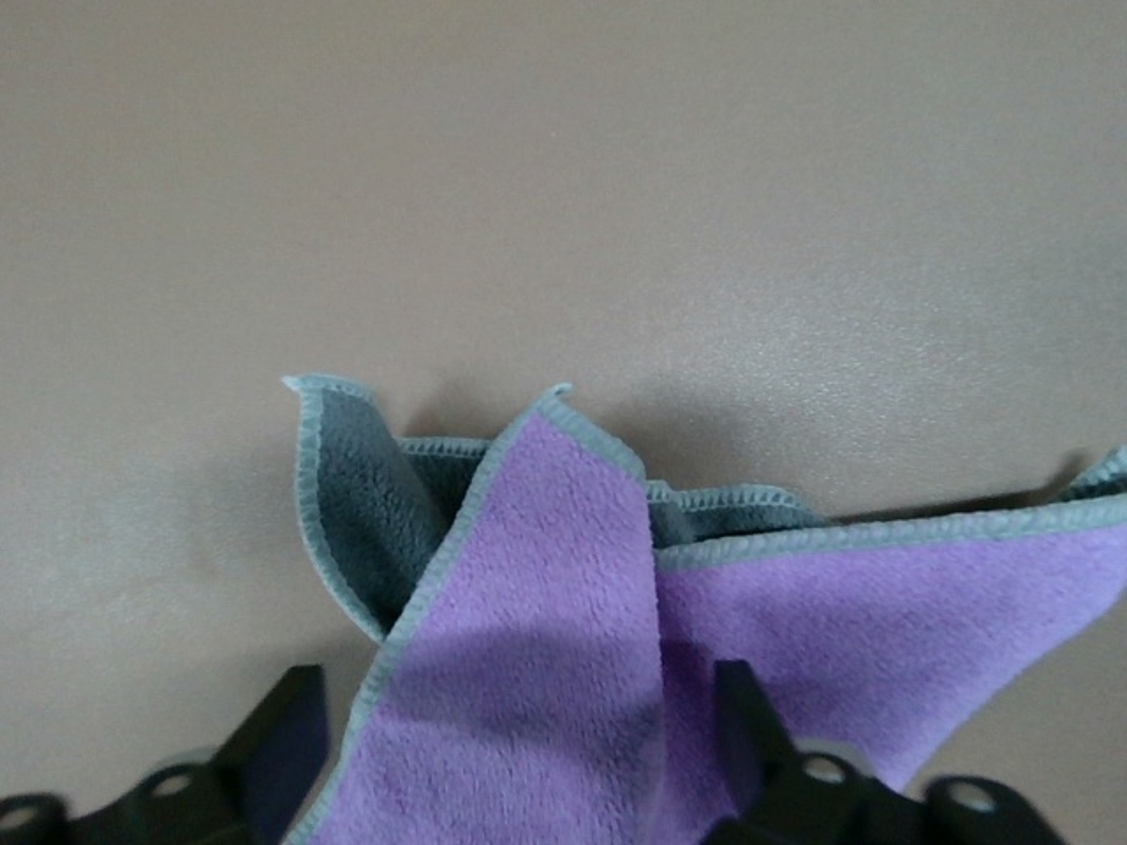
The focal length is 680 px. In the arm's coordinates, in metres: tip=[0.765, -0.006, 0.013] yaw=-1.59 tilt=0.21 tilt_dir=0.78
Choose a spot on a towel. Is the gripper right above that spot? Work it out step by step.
Towel: pixel (580, 669)
Going straight down, the gripper lands at: (522, 673)
Offset right in the picture ≈ 0.016 m
Offset up in the picture ≈ 0.006 m
Picture right, in the arm's axes = (cos(yaw), sin(yaw)) = (cos(-1.59), sin(-1.59)) = (-0.019, -1.000)
Picture up, in the arm's axes = (-sin(yaw), cos(yaw)) = (1.000, -0.019)
Move = offset right * picture right + offset up * picture up = 0.016 * (-0.019, -1.000) + 0.006 * (1.000, -0.019) = (0.006, -0.016) m
New position = tip + move = (0.765, -0.006) + (0.006, -0.016) = (0.771, -0.022) m
Distance to move = sqrt(0.006^2 + (-0.016)^2) = 0.017 m
Lined up (within 0.02 m)? 0.017 < 0.02, so yes
